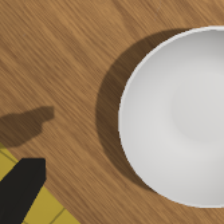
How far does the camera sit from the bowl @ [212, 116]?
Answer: Roughly 33.9 cm
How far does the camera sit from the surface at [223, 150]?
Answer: Roughly 34.9 cm
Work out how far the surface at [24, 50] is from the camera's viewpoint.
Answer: Roughly 33.9 cm
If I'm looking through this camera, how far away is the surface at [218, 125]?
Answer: Roughly 34.2 cm
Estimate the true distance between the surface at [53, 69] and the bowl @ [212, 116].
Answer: Roughly 16.5 cm
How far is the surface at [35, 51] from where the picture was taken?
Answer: Roughly 33.8 cm
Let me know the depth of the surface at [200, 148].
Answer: Roughly 35.1 cm
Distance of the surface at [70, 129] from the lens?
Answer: Roughly 36.3 cm
